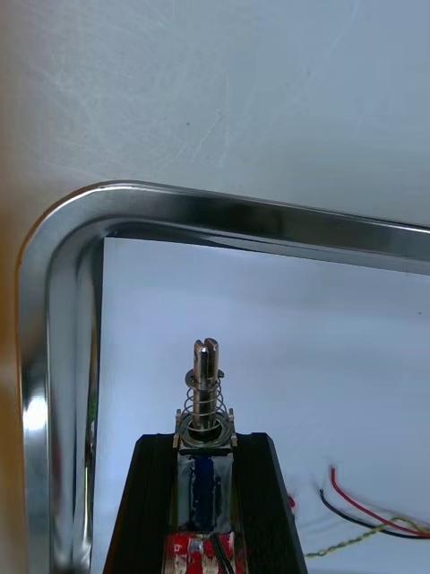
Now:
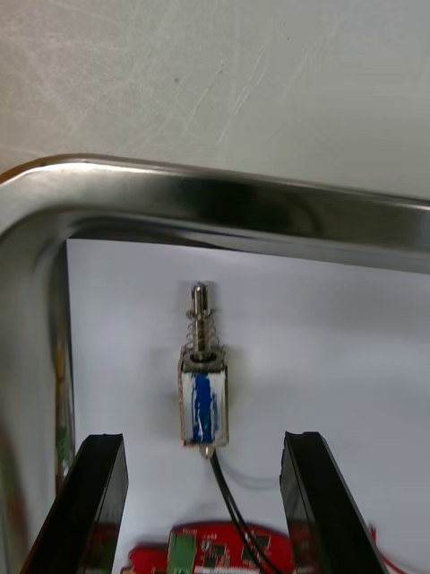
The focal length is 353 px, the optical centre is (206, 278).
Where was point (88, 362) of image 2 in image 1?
[113, 331]
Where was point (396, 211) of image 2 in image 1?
[335, 222]
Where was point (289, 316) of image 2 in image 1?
[267, 296]
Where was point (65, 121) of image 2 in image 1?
[105, 150]
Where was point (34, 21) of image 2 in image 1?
[86, 80]
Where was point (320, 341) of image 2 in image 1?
[289, 316]
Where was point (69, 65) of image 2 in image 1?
[110, 110]
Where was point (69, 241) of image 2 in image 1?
[106, 239]
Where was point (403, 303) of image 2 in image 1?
[351, 288]
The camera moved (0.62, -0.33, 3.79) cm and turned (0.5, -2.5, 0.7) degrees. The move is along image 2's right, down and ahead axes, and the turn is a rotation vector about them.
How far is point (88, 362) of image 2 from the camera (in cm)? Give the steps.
In image 1: (113, 331)
Lens distortion: small
With the camera's turn undone = (113, 331) rotated by (-0.5, 2.5, -0.7) degrees = (130, 335)
Shift in x = 130 - 88 = 42 px
Pixels from centre = 130 - 206 = -76 px
Depth = (focal length * move right - pixels from centre * move ahead) / shift = (353 * 0.62 - (-76) * 3.79) / 42 = (218.86 - (-288.04)) / 42 = 506.9 / 42 = 12.1 cm
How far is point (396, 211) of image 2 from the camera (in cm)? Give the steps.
In image 1: (335, 222)
Lens distortion: small
With the camera's turn undone = (335, 222) rotated by (-0.5, 2.5, -0.7) degrees = (352, 223)
Shift in x = 352 - 396 = -44 px
Pixels from centre = 352 - 206 = 146 px
Depth = (focal length * move right - pixels from centre * move ahead) / shift = (353 * 0.62 - 146 * 3.79) / (-44) = (218.86 - 553.34) / (-44) = -334.48 / (-44) = 7.6 cm
